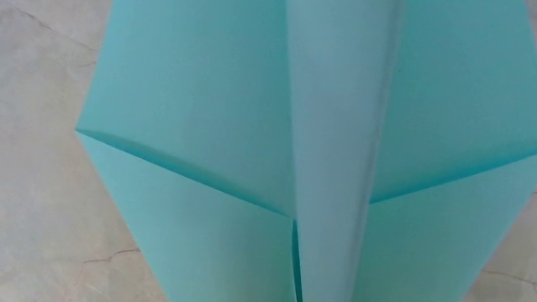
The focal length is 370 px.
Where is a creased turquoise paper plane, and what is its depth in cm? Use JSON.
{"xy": [316, 149], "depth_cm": 7.8}
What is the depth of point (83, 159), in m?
0.086
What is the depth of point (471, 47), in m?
0.073
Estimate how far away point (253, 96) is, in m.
0.078
